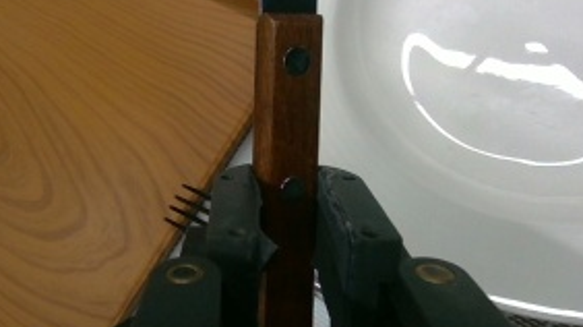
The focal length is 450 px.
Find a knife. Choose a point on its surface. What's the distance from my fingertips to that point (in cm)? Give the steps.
Where the fingertips would meet: pixel (282, 209), depth ≈ 11.2 cm
Knife: pixel (288, 21), depth ≈ 8.8 cm
Forward = object depth − fingertip depth = 8.8 − 11.2 = -2.4 cm
Right of the fingertips ≈ -0.1 cm
Down from the fingertips ≈ -3.9 cm
Total distance = √(forward² + right² + down²) = √((-2.4)² + (-0.1)² + (-3.9)²) = 4.6 cm
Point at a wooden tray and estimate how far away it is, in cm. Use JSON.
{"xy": [34, 56], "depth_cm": 27.1}
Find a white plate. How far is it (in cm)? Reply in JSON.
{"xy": [505, 46], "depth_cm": 17.9}
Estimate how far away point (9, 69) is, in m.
0.276
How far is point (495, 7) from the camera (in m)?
0.184
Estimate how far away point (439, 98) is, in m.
0.183
